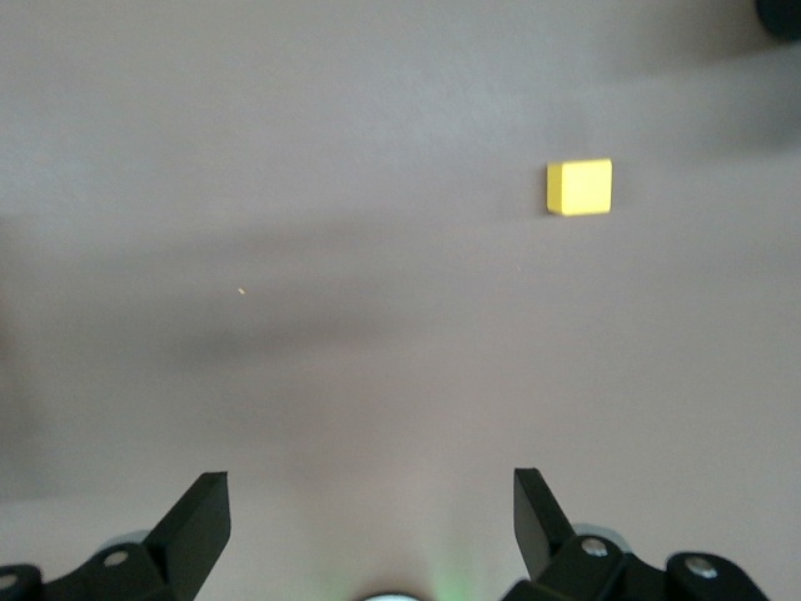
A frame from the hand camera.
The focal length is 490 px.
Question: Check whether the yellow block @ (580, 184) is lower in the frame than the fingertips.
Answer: no

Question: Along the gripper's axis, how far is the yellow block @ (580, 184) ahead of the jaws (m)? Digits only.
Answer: 0.331

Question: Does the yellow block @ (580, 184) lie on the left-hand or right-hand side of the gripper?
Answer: right

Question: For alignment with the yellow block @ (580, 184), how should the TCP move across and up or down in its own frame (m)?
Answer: right: 0.189 / up: 0.139

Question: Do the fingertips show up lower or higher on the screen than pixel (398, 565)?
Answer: higher

